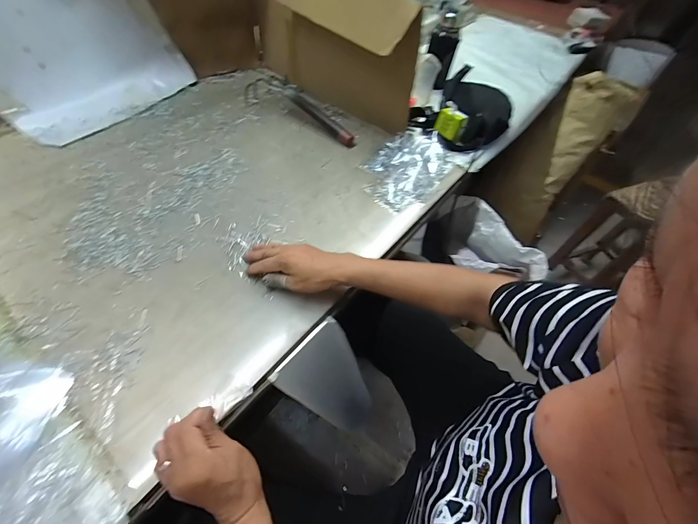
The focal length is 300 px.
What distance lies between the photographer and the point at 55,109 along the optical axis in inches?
26.96

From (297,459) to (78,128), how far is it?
1.019 m

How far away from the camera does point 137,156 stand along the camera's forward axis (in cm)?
63.0

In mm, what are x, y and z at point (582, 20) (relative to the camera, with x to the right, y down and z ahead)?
(1140, -1180, 1487)

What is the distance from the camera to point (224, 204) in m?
0.561

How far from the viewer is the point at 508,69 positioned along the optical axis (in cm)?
113.2

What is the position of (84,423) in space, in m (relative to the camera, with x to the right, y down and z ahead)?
(-0.301, 0.184, 0.347)

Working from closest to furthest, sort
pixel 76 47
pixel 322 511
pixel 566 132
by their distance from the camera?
pixel 322 511 < pixel 76 47 < pixel 566 132

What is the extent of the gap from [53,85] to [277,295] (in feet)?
2.441

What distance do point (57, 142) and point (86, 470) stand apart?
0.666m

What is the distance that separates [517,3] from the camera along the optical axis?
6.198 ft

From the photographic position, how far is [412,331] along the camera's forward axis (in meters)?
0.610

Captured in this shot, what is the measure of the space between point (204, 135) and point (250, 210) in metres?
0.279

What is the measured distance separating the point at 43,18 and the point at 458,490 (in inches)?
41.79

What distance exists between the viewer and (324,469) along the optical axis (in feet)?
3.067

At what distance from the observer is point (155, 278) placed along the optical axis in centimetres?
46.0

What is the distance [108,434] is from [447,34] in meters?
1.100

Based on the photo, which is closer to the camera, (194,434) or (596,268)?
(194,434)

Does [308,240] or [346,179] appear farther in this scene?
[346,179]

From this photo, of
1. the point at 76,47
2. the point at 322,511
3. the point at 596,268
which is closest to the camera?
the point at 322,511

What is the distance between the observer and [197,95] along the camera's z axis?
2.602ft

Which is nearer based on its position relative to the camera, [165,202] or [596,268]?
[165,202]

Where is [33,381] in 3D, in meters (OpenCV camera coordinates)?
(-0.372, 0.141, 0.359)
